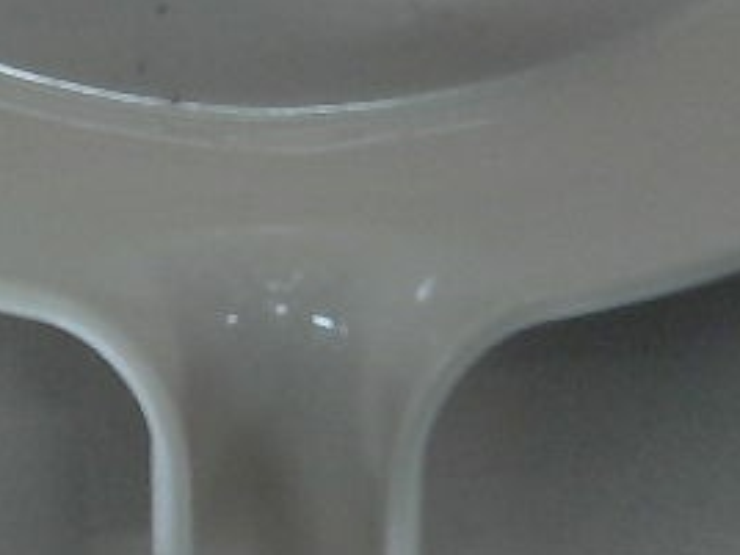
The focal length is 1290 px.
Let me know the depth of the surface at (716,15). Answer in a sentence. Answer: The surface at (716,15) appears at a camera distance of 20.3 cm.
Farther one, the surface at (628,338) or the surface at (327,445)? Answer in a sentence. Answer: Comparing the surface at (327,445) and the surface at (628,338), the more distant object is the surface at (628,338).
Let me know the depth of the surface at (702,434). Answer in a sentence. Answer: Looking through the camera, the surface at (702,434) is about 22.6 cm away.
I want to know how far the surface at (318,382) is from the camera. Answer in a sentence. Answer: Relative to the camera, the surface at (318,382) sits at a depth of 15.7 cm.
What is the distance between the camera and the surface at (401,64)? Answer in a sentence. Answer: Judging by eye, the surface at (401,64) is 20.2 cm from the camera.
Give me the range from the camera to the surface at (503,550). Answer in a sentence. Answer: The surface at (503,550) has a depth from the camera of 22.9 cm.
